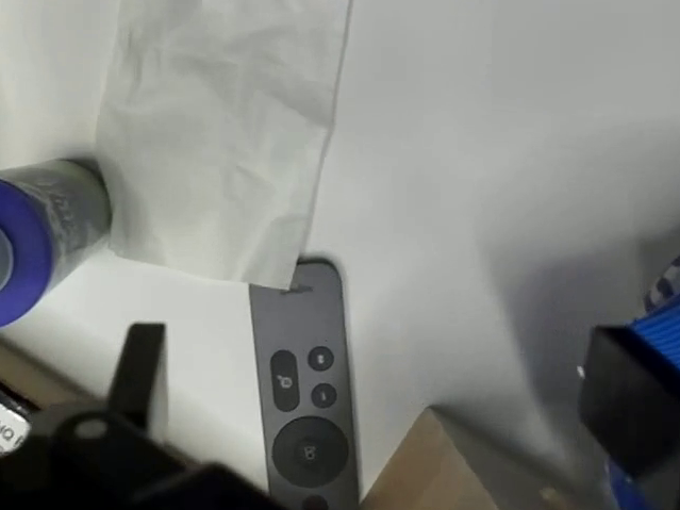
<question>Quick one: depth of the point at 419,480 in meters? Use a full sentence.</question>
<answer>The distance between the lens and the point at 419,480 is 0.372 m.</answer>
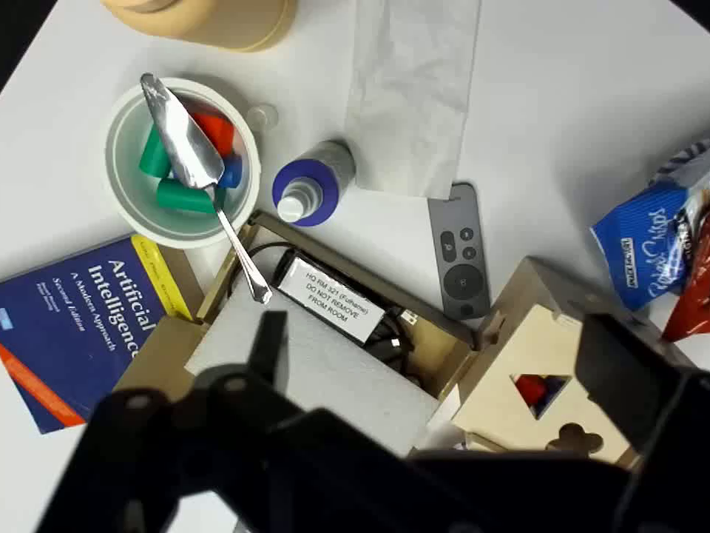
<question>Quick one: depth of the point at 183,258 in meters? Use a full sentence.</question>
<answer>The distance between the lens and the point at 183,258 is 0.568 m.</answer>
